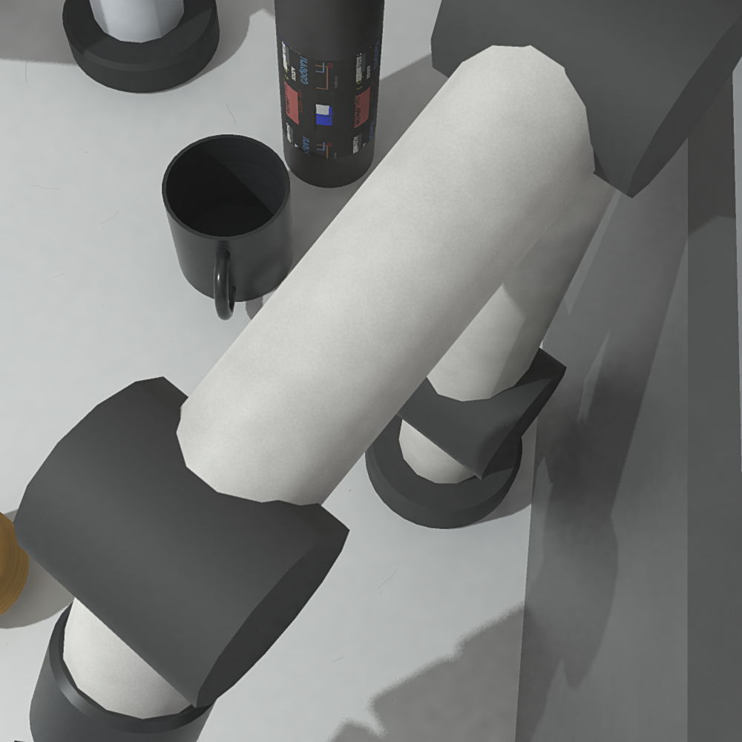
Q1. Report the depth value at the mug located at (x=230, y=205). (in centimetres) Just the number.
A1. 81.5

Q2. Can you tell how far point (x=405, y=220) is from the camera in centimetres? Just the number.
A2. 34.9

Q3. how much behind point (x=359, y=375) is point (x=369, y=160)
(in centimetres) Just the number.
A3. 48.3

